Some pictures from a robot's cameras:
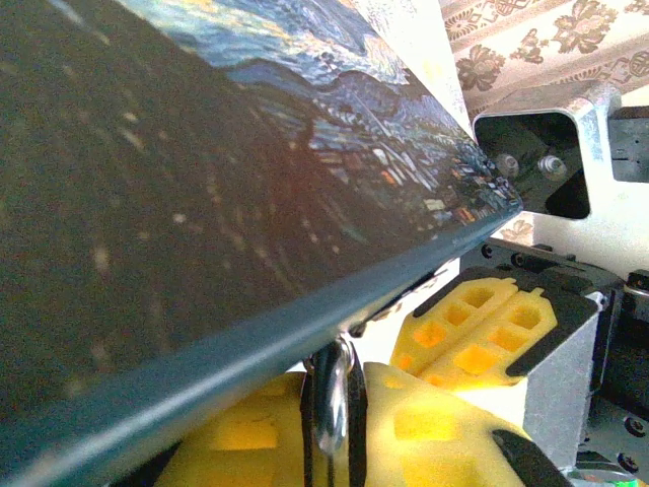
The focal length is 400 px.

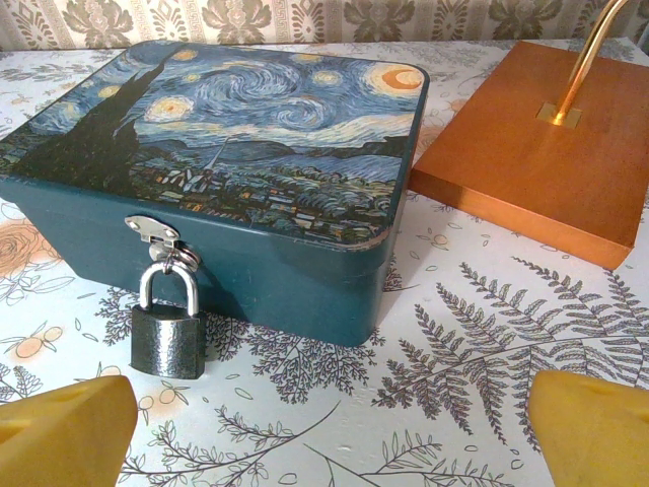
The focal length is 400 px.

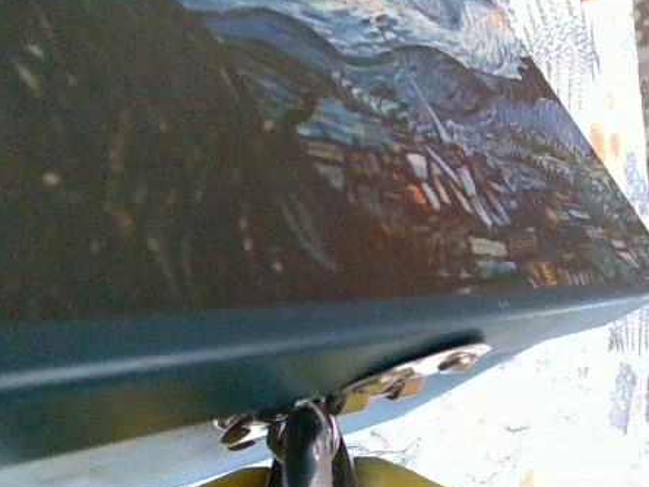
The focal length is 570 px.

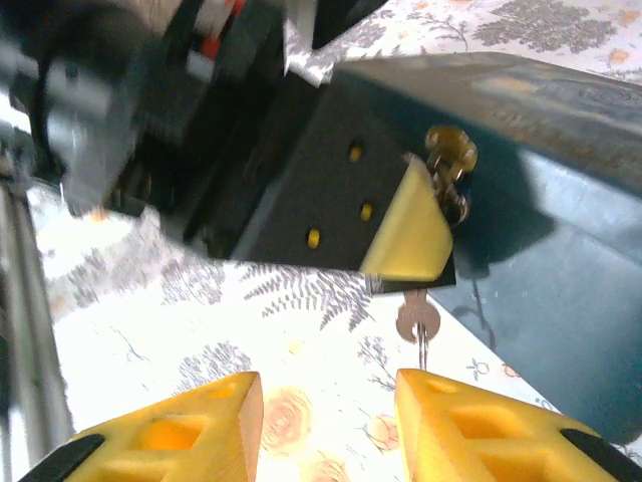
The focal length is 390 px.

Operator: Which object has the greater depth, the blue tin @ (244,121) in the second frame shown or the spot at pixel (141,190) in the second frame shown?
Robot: blue tin @ (244,121) in the second frame shown
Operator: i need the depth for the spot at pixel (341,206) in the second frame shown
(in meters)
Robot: 0.137
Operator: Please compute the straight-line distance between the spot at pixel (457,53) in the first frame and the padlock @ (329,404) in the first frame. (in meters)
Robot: 0.659
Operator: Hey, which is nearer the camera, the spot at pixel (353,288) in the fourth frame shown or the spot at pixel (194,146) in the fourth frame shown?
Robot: spot at pixel (194,146) in the fourth frame shown
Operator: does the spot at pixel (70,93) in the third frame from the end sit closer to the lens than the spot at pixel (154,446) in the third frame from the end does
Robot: No
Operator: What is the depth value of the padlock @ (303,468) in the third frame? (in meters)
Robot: 0.070
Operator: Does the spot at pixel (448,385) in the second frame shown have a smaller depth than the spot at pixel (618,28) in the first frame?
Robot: Yes
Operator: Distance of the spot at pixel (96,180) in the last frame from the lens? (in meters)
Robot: 0.083
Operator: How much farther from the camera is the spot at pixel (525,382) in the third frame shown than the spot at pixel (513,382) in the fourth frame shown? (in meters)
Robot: 0.149
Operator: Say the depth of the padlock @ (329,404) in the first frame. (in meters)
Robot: 0.066
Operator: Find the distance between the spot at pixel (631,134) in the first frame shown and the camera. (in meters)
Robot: 0.116
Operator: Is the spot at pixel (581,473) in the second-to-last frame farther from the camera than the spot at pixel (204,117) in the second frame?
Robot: Yes
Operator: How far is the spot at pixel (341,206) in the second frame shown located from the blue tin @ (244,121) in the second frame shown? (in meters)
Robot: 0.068
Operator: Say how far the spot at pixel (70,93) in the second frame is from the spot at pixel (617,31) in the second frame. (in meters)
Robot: 0.487
